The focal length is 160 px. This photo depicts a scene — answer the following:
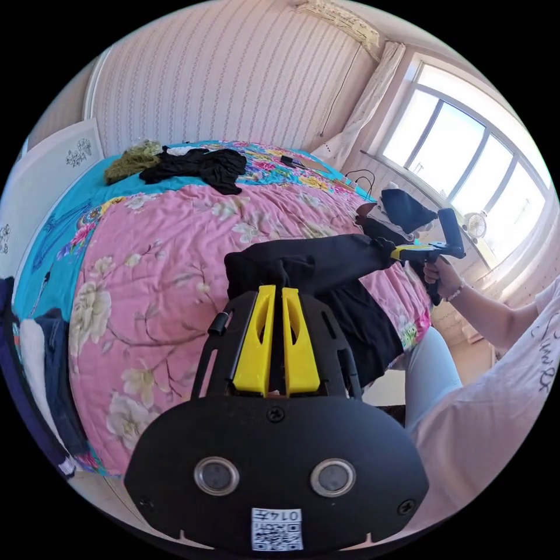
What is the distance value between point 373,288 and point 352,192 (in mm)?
993

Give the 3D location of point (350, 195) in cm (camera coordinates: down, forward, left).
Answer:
(-68.8, 106.8, -51.3)

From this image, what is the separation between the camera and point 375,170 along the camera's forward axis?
1529mm

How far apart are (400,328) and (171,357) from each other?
634mm

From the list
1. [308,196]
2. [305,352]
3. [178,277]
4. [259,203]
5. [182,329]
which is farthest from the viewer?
[308,196]

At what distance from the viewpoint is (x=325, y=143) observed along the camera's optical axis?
1512 millimetres

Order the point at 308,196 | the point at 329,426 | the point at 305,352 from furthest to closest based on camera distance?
the point at 308,196 > the point at 305,352 > the point at 329,426

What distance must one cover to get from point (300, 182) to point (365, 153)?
156.3 centimetres

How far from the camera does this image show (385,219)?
0.647 metres

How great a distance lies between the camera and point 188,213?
1.504 ft

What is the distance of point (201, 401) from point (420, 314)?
2.554 ft

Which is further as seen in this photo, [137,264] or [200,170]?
[200,170]

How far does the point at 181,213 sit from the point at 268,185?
1.541 ft

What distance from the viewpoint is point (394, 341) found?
41.1 cm

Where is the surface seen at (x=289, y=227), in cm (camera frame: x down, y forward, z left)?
(-21.3, 57.5, -2.5)

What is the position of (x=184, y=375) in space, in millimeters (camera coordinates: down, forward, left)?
(156, 236, 173)

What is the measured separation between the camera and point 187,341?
0.268 m

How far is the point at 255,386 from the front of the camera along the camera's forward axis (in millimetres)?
60

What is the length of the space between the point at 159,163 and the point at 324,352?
3.843 ft

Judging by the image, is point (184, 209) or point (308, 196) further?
point (308, 196)

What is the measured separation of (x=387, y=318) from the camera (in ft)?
1.422

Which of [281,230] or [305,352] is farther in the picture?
[281,230]

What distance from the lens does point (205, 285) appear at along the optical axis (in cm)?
34.0
